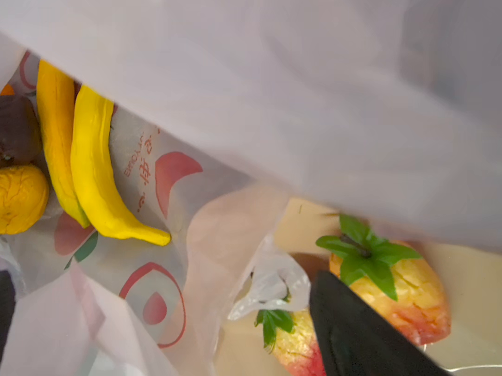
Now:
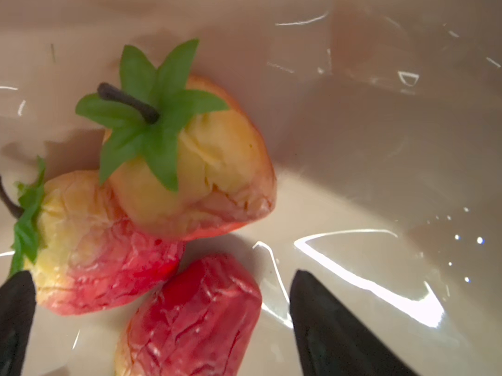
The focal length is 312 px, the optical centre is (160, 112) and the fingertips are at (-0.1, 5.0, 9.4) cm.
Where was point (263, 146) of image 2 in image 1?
[442, 286]
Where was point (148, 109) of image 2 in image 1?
[369, 252]
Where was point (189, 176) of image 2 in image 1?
[402, 294]
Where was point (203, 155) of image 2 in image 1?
[405, 283]
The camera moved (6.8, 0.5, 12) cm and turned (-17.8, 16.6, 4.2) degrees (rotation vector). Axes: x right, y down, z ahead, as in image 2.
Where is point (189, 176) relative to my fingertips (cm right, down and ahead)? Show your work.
Same point in image 1: (402, 294)
Lens distortion: small
With the camera's turn undone = (402, 294) rotated by (17.8, -16.6, -4.2) degrees = (271, 154)
Disparity in x = 271 - 189 = 82 px
Pixels from centre = 271 - 160 = 111 px
Depth = (focal length * move right - pixels from centre * move ahead) / disparity = (312 * 6.8 - 111 * 12) / 82 = (2121.6 - 1332) / 82 = 789.6 / 82 = 9.6 cm
Right of the camera = (x - centre x) * depth / focal length = (189 - 160) * 9.6 / 312 = 0.9 cm
Down from the camera = (y - centre y) * depth / focal length = (176 - 112) * 9.6 / 312 = 2.0 cm
Offset = (right, down, depth) - fingertips = (0.9, 2.0, 9.6) - (-0.1, 5.0, 9.4) = (1.0, -3.0, 0.2) cm
Is that point where the fingertips would close? no
